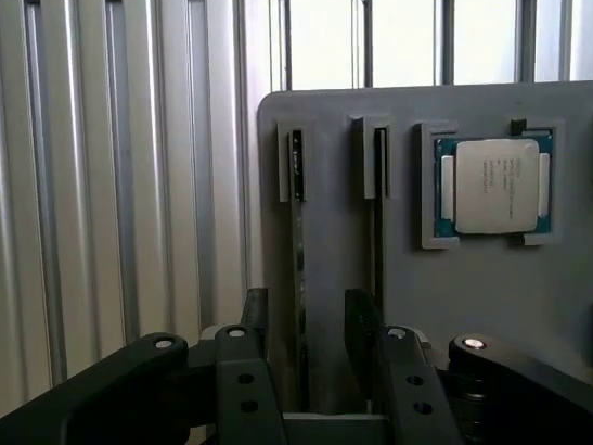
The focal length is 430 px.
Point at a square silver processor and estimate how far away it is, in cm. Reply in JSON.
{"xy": [498, 170], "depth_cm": 18.9}
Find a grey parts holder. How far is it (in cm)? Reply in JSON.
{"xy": [527, 295], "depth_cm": 20.8}
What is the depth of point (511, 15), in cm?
20.7
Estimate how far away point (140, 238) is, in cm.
22.0
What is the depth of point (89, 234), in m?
0.221
